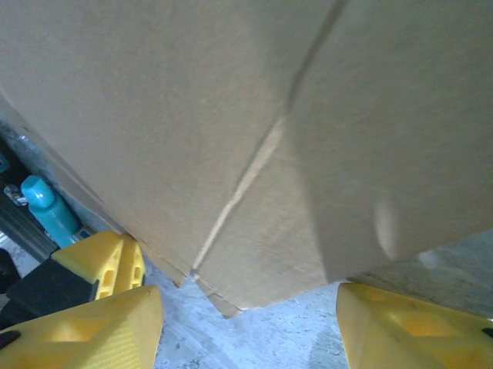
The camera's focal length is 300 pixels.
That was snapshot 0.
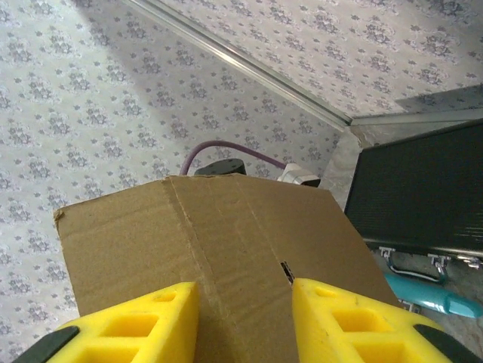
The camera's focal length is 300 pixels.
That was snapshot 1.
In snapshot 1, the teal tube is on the right.
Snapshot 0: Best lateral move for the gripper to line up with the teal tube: left.
